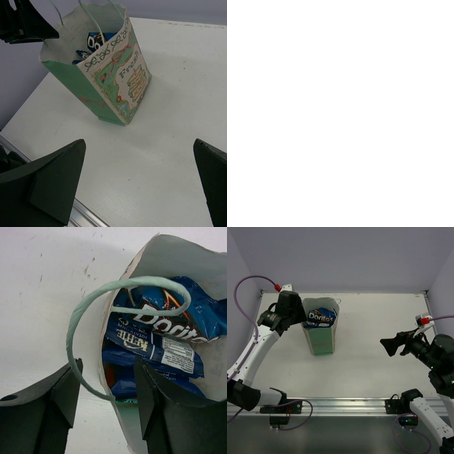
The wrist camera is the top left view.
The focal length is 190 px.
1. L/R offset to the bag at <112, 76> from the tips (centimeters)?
6.0 left
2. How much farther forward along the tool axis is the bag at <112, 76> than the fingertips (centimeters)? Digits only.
25.7
